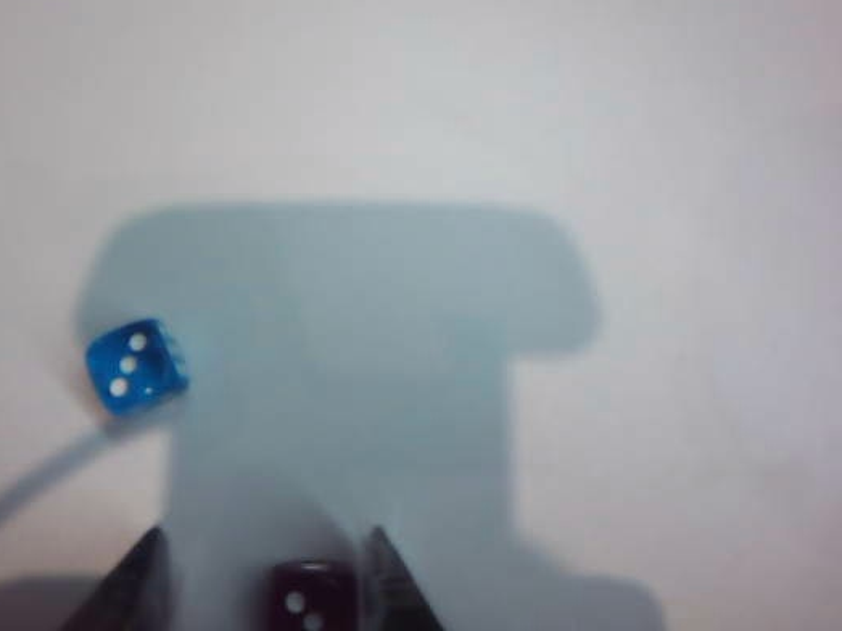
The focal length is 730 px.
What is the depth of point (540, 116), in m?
0.130
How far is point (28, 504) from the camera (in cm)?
11.4
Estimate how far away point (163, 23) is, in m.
0.134
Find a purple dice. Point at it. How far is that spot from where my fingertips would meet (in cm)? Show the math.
Where the fingertips would meet: at (267, 527), depth ~ 9.6 cm
Purple dice: at (306, 594), depth ~ 10.3 cm
Ahead = object depth - fingertip depth = 10.3 - 9.6 = 0.7 cm
Right of the fingertips ~ 0.5 cm
Down from the fingertips ~ 1.2 cm
Straight-line distance = sqrt(ahead**2 + right**2 + down**2) = sqrt(0.7**2 + 0.5**2 + 1.2**2) = 1.5 cm
